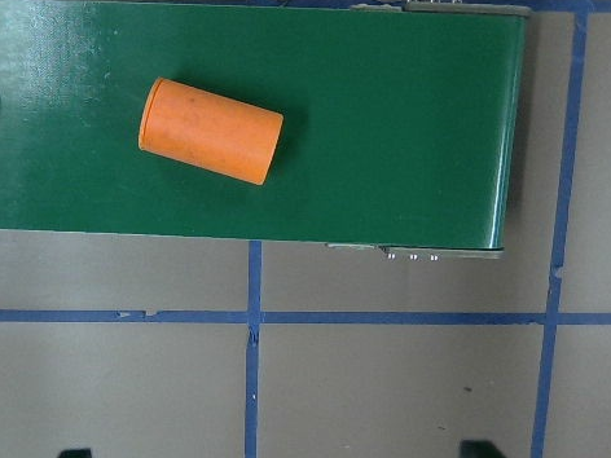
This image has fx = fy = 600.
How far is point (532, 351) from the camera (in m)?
0.487
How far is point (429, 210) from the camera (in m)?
0.397
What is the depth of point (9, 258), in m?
0.482
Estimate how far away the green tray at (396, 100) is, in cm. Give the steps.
Real size ≈ 14.7 cm
Opposite edges: (160, 234), (168, 3)
Apparent size = √((168 - 160)² + (234 - 3)²) = 231 px
Distance from the camera = focal length × real size / apparent size = 600 × 14.7 / 231 = 38.2 cm
